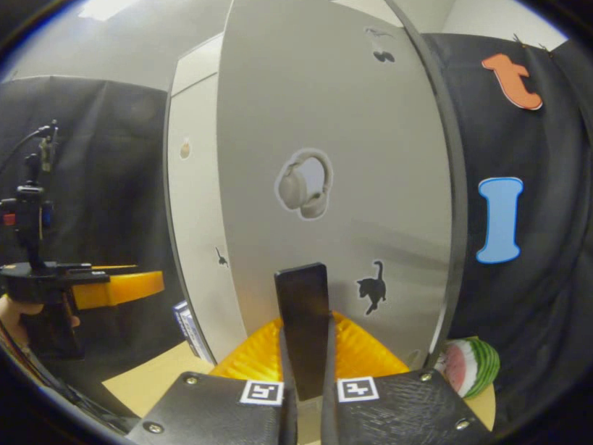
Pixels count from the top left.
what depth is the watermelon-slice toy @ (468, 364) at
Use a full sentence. Relative to the camera, the watermelon-slice toy @ (468, 364) sits at a depth of 28.6 centimeters.
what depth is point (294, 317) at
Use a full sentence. Relative to the camera, point (294, 317) sits at a depth of 11.5 centimeters.
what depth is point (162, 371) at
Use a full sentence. Relative to the camera, point (162, 371) sits at a depth of 44.7 centimeters.
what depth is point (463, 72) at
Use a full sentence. Relative to the camera, point (463, 72) sits at a depth of 33.6 centimeters.
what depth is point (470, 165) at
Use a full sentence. Relative to the camera, point (470, 165) sits at a depth of 38.7 centimeters.
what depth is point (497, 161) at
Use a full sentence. Relative to the camera, point (497, 161) sits at a depth of 34.4 centimeters.
